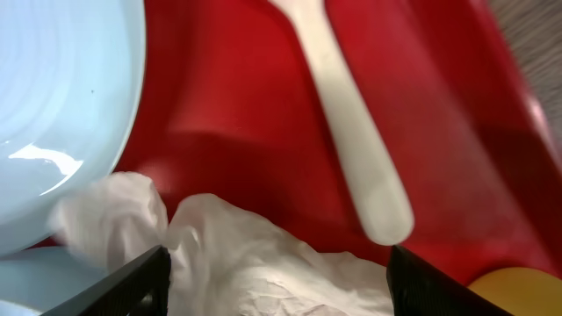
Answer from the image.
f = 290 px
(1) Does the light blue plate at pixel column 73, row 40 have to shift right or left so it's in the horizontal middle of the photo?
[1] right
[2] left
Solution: [1]
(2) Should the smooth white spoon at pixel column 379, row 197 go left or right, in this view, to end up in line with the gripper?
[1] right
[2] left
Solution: [2]
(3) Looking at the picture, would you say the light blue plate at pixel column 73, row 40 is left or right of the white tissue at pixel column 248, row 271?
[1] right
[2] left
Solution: [2]
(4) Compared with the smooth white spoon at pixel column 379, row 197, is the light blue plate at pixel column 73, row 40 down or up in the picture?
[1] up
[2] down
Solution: [1]
